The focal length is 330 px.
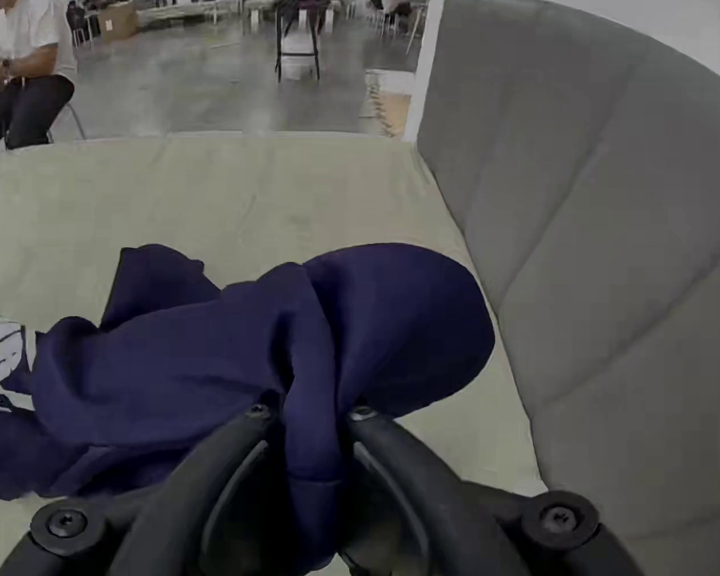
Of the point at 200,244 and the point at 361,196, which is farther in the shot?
the point at 361,196

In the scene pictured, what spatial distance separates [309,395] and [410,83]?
10.063 feet

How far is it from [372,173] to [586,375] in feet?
1.632

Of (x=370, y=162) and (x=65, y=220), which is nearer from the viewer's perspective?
(x=65, y=220)

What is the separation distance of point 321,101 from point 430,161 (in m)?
1.880

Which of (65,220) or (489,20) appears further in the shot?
(65,220)

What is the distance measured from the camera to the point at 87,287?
34.0 centimetres

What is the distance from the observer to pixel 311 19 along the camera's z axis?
193.4 centimetres

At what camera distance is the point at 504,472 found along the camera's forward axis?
300 millimetres

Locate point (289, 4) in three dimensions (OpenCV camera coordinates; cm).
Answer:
(-46.0, -211.5, 177.6)

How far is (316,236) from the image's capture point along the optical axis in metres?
0.471

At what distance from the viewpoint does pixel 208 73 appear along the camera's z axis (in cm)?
241.9

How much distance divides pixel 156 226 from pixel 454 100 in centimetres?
54.4

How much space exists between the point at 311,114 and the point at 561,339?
2090 mm

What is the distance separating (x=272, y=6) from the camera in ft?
5.857

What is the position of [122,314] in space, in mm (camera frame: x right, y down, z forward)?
(-245, 34, 280)

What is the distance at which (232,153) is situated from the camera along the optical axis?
585mm

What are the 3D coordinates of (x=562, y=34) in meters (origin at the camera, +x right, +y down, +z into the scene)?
(0.226, -0.250, 0.228)

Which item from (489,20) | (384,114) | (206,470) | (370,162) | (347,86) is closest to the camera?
(206,470)

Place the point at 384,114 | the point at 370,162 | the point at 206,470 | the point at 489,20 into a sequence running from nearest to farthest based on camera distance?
1. the point at 206,470
2. the point at 489,20
3. the point at 370,162
4. the point at 384,114

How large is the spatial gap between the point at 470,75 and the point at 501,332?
38.7cm

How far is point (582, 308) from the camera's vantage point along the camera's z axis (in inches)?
10.44

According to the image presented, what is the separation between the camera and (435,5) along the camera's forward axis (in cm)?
73.8
